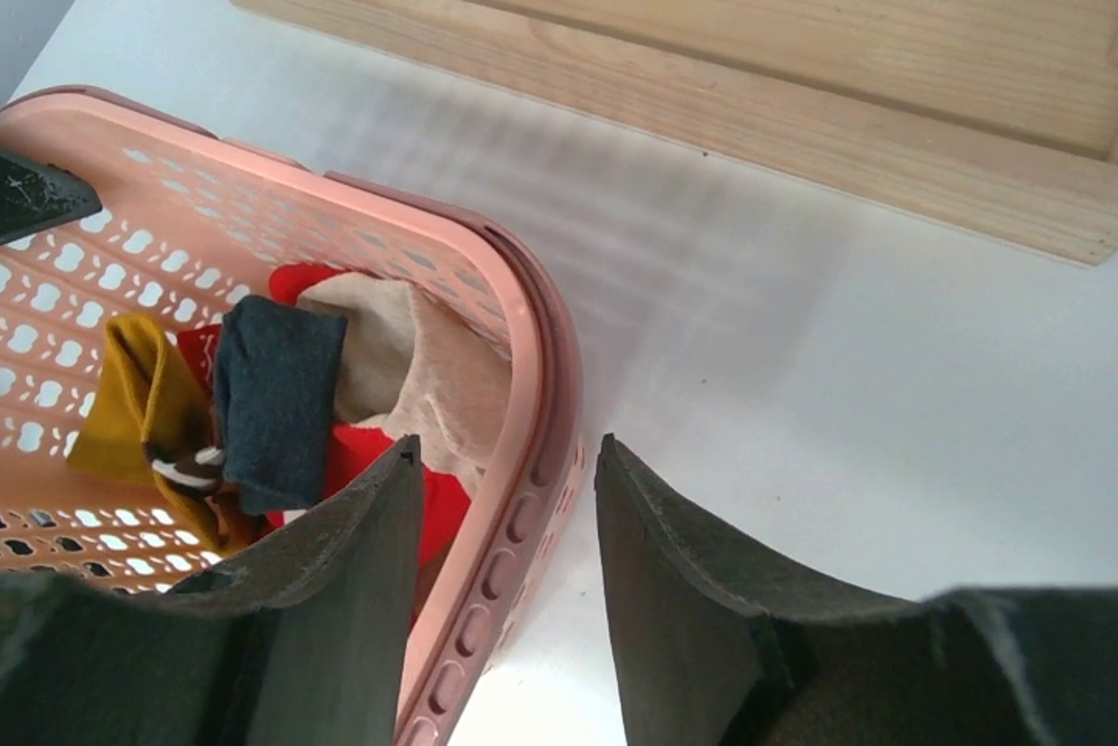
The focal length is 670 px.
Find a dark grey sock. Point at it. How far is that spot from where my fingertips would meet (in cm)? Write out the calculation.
Where the fingertips would meet: at (509, 449), depth ≈ 14.9 cm
Dark grey sock: at (277, 389), depth ≈ 27.7 cm
Forward = object depth - fingertip depth = 27.7 - 14.9 = 12.8 cm
Right of the fingertips ≈ -9.8 cm
Down from the fingertips ≈ -1.0 cm
Distance = sqrt(forward^2 + right^2 + down^2) = sqrt(12.8^2 + (-9.8)^2 + (-1.0)^2) = 16.2 cm
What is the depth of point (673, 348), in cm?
34.0
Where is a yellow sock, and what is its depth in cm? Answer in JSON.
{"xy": [140, 404], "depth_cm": 31.9}
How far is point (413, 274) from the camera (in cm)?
25.2
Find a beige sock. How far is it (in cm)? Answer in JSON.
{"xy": [420, 364], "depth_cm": 25.7}
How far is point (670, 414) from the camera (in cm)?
33.2
